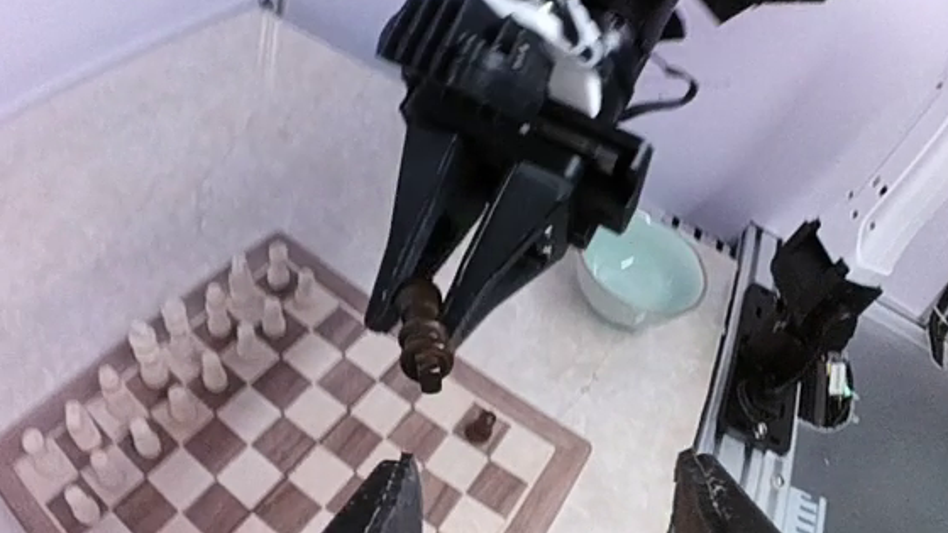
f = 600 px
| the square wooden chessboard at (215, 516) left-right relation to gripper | left |
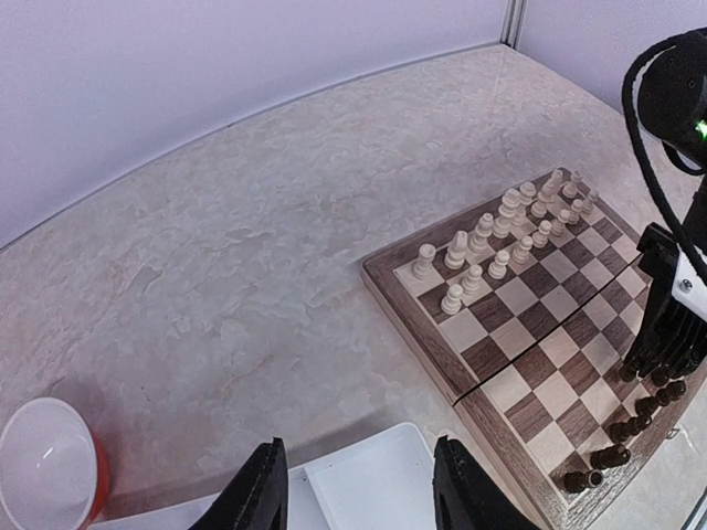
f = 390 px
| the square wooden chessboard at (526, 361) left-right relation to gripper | right |
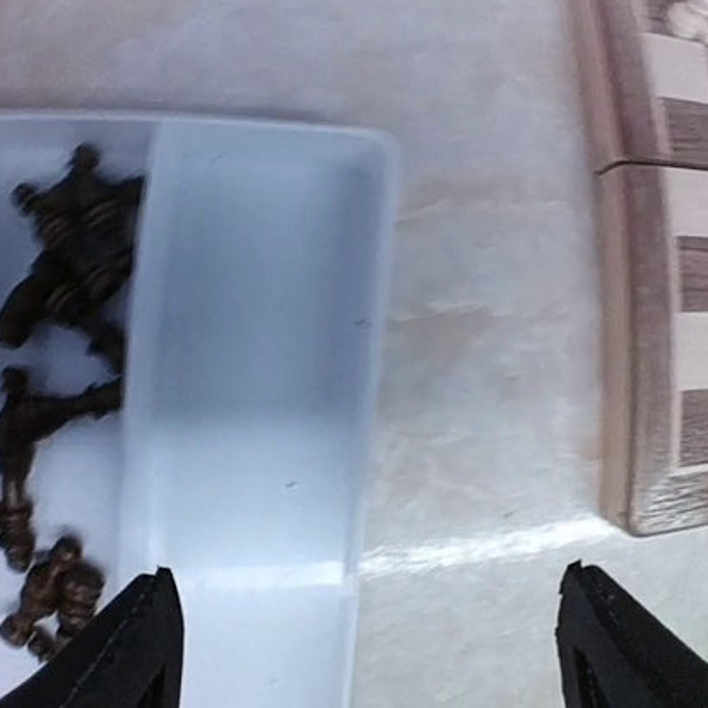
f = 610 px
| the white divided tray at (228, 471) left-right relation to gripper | left |
